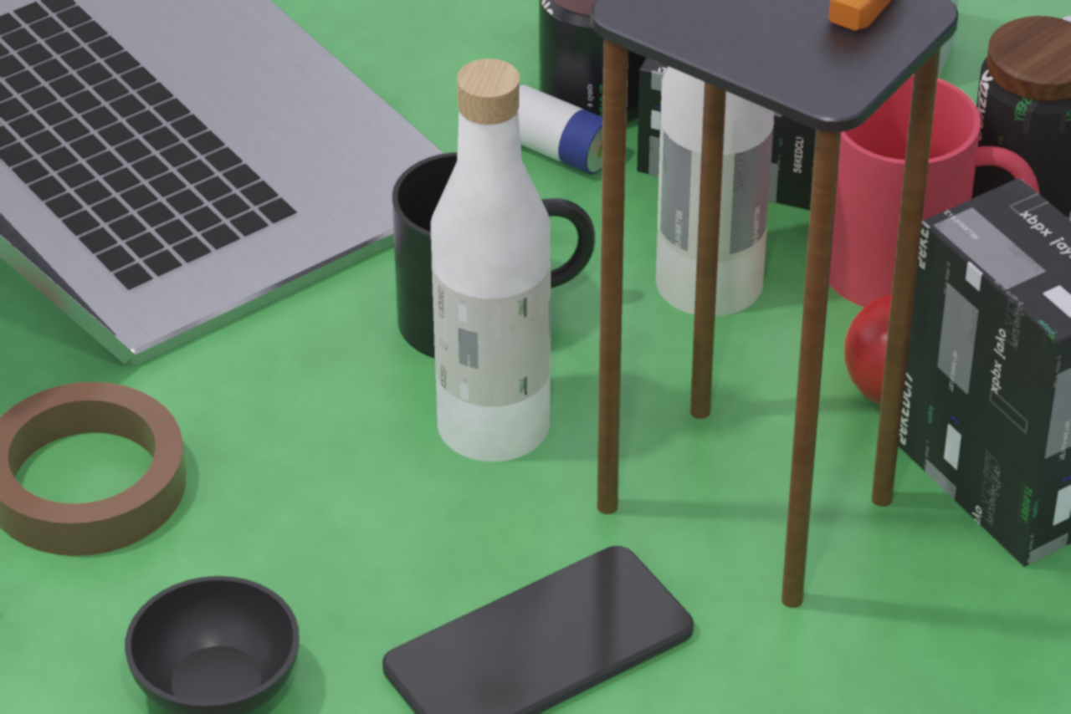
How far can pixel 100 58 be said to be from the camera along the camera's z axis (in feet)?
6.172

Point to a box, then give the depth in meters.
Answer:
(995,366), 1.539 meters

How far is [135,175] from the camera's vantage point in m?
1.801

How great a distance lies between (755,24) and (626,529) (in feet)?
1.052

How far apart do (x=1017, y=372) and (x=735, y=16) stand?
0.246 metres

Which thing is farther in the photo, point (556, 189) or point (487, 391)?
point (556, 189)

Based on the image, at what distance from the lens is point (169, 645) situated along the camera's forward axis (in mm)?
1539

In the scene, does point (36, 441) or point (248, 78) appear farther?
point (248, 78)

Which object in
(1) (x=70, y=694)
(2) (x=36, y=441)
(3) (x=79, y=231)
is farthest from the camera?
(3) (x=79, y=231)

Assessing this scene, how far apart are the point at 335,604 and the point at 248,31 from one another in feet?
1.532

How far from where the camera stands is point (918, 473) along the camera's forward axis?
1639mm

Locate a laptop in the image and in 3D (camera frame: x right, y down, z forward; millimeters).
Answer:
(185, 162), at (-202, -112, 1809)

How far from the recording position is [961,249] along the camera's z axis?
153.1 centimetres

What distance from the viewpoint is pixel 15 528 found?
1.598 meters

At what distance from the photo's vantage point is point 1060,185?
1721 mm

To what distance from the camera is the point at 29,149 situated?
1819mm

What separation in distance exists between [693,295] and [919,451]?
16.5 centimetres

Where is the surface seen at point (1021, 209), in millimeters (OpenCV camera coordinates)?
(241, -73, 1554)

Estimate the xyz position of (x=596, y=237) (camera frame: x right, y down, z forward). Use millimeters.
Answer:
(34, -68, 1779)
